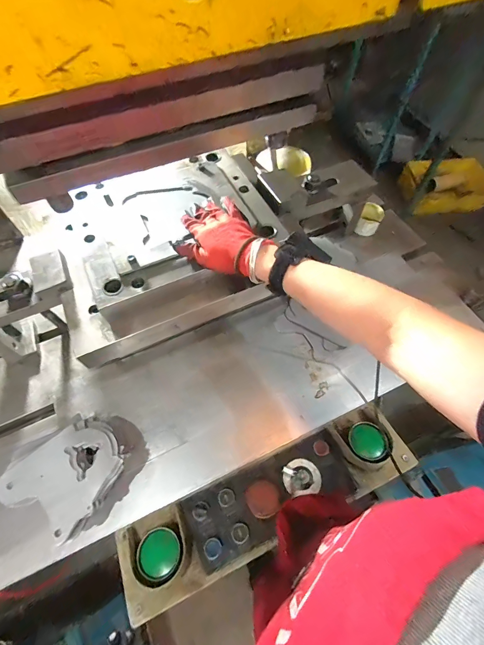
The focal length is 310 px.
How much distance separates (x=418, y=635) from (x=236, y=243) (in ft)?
1.350

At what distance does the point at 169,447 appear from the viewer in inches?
21.58

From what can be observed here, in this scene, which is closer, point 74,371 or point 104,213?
point 104,213

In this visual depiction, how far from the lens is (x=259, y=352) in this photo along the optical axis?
62.2 cm

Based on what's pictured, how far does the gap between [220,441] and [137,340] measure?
232 millimetres

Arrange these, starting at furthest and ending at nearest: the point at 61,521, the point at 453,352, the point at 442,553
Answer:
the point at 61,521 > the point at 453,352 > the point at 442,553

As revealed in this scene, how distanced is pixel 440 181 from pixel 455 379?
6.619 feet

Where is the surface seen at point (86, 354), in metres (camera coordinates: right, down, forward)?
(-0.237, 0.049, 0.481)

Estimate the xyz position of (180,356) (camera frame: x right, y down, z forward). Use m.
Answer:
(-0.121, 0.067, 0.620)

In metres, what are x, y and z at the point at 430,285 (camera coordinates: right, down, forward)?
(0.438, -0.087, 0.733)

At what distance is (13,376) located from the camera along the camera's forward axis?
1.967ft

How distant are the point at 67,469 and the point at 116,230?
1.206ft

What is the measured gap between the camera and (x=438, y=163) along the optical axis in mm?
1733

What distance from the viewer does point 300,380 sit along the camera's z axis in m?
0.600

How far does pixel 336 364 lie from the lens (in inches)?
23.73

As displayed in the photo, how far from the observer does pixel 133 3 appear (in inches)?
5.84

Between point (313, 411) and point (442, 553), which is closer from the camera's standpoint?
point (442, 553)

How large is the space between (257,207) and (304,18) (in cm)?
37.7

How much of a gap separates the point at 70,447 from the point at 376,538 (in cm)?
41.8

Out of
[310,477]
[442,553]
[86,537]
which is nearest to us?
[442,553]

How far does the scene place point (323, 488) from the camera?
22.05 inches

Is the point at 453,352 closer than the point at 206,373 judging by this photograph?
Yes

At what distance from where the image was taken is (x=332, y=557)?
0.254 metres
